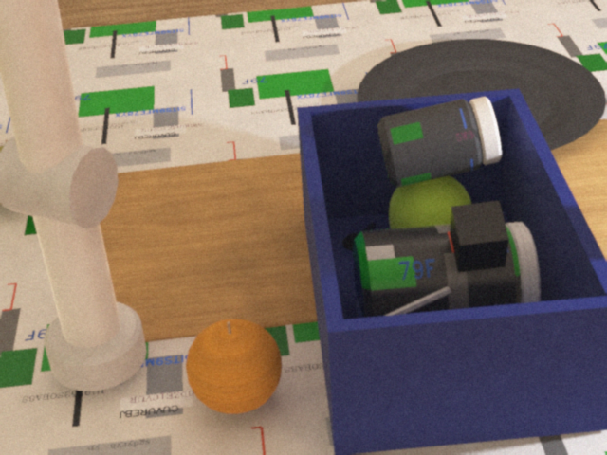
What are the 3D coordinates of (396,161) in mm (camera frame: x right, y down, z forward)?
(77, -54, 844)

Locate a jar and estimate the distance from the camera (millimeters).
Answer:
(439,140), 839 millimeters

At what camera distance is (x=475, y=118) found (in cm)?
84.4

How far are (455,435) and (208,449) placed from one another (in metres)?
0.181

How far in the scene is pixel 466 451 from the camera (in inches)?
29.29

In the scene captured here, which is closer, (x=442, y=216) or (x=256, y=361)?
(x=256, y=361)

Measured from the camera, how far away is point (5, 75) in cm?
67.1

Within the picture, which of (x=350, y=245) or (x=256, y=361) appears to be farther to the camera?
(x=350, y=245)

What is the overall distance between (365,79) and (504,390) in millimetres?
537

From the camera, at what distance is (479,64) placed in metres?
1.202

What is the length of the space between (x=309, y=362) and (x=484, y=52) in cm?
54.2

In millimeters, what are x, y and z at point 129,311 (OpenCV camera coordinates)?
(-141, 68, 833)

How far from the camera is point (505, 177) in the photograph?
958 mm

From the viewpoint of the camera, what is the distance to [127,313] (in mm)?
831

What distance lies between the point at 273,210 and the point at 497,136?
0.824 feet

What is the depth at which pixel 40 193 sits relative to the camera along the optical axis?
0.707 m

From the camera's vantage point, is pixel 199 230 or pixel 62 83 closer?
pixel 62 83

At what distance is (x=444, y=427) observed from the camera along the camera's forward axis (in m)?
0.735
